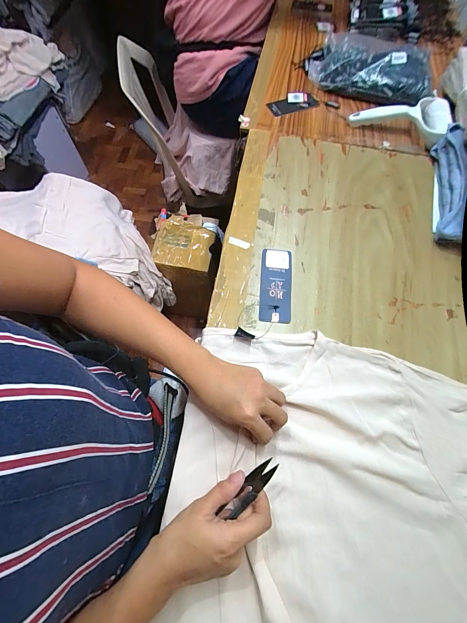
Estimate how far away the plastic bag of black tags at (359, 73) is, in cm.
60.0
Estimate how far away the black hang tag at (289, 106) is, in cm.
60.8
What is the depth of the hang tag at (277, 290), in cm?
41.8
